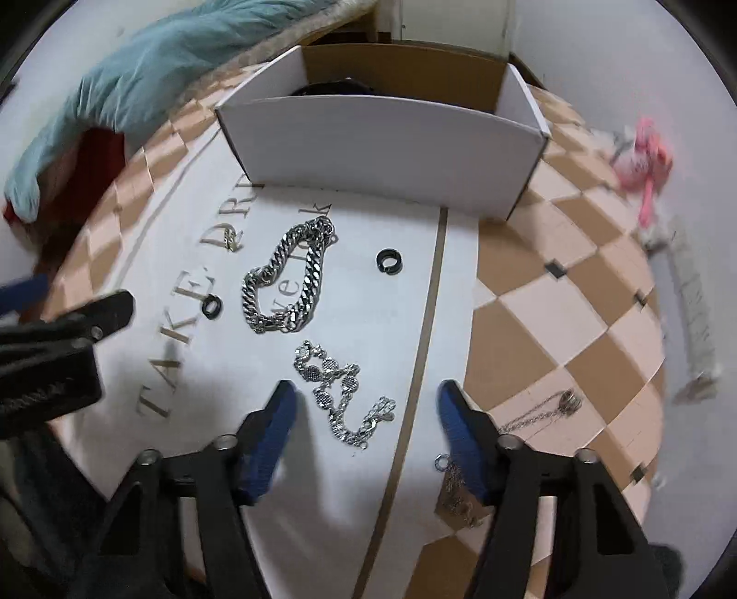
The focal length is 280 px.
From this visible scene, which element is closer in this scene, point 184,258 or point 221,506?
point 221,506

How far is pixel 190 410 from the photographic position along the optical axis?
115mm

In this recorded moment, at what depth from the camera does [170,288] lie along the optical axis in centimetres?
14.2

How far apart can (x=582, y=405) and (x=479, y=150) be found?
0.144 meters

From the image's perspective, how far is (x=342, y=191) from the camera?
6.42 inches

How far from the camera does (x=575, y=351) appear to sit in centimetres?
11.9

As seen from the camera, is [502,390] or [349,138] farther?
[349,138]

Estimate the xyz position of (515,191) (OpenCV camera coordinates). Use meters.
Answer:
(0.087, -0.071, 0.139)

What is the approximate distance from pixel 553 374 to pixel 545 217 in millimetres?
103

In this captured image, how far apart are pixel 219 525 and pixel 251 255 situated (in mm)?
134

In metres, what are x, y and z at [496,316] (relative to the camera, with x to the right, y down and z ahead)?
(0.063, 0.002, 0.128)

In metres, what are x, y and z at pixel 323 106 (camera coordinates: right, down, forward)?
(-0.023, -0.111, 0.122)

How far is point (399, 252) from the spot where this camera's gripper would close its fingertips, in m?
0.071

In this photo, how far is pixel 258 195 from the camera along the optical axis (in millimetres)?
165

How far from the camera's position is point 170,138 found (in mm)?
217

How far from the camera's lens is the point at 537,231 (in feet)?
0.484

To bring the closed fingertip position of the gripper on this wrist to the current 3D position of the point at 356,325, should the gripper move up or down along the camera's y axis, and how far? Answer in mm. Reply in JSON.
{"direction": "up", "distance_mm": 31}

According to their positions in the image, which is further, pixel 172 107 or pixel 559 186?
pixel 172 107

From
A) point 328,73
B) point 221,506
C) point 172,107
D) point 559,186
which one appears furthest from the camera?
point 172,107

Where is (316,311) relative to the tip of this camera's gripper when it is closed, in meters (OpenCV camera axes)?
(-0.025, -0.037, 0.004)

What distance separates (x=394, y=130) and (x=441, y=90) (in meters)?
0.121

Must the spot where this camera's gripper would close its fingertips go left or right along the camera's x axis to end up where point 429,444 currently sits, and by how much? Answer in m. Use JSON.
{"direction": "right", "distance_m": 0.025}

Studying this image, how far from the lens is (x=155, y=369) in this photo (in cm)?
12.3

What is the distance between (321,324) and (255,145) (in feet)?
0.418

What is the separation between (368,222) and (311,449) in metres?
0.119

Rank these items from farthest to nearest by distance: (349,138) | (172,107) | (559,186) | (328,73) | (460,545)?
1. (172,107)
2. (328,73)
3. (559,186)
4. (349,138)
5. (460,545)

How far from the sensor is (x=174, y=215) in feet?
0.541
